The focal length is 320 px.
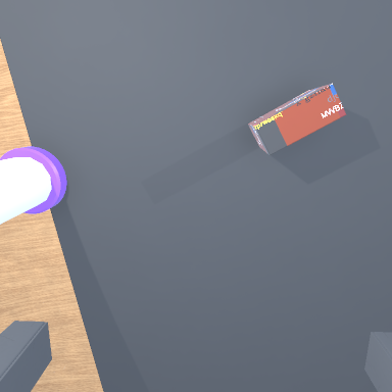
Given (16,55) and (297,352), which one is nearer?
(16,55)

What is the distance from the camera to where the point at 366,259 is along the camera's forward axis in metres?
0.440

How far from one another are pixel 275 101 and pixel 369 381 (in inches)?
17.65

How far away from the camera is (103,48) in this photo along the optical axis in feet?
1.314

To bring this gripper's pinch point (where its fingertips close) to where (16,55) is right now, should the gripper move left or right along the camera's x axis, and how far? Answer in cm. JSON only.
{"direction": "left", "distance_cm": 23.0}

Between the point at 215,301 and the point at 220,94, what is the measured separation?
0.294 m

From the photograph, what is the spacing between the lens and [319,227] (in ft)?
1.426

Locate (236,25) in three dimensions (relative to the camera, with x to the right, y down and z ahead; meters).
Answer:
(0.049, -0.205, 0.382)

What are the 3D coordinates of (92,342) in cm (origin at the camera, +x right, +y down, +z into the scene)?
(-16.3, 23.1, 50.9)

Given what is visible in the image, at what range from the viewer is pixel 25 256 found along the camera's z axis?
1214 millimetres

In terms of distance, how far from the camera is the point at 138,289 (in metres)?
0.479

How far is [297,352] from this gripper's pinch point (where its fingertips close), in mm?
461

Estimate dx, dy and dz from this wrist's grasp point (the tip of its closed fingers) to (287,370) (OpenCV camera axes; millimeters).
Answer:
(139, 226, 398)

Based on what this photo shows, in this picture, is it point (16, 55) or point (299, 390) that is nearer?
point (16, 55)

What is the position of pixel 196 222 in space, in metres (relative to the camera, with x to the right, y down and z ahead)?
(0.001, 0.038, 0.447)

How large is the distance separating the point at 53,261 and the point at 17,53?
95.7 cm

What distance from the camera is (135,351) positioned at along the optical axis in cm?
50.7

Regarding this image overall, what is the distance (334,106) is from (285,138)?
2.16 inches

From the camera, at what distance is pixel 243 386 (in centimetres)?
50.7

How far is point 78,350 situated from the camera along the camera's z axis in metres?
1.300

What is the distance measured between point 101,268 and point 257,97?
1.066 feet

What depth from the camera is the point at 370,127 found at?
0.398 m

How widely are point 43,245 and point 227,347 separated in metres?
0.935
